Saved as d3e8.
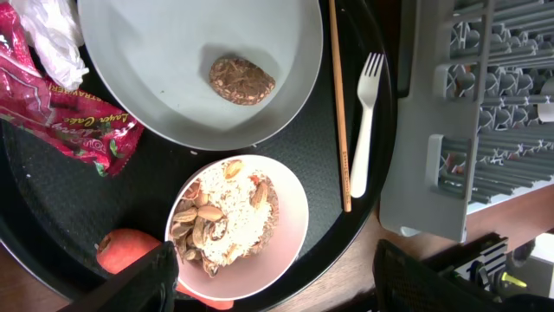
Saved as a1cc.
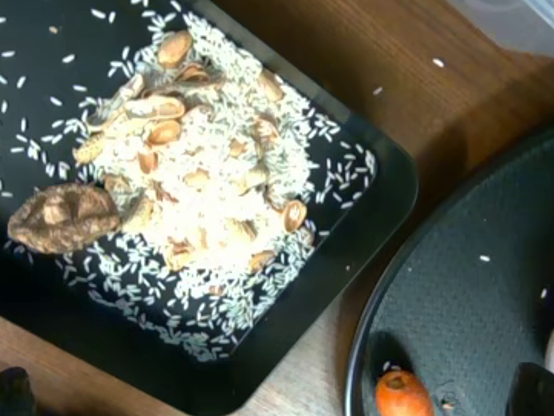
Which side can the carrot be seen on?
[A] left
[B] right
B

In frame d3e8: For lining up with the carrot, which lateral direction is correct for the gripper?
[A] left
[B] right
A

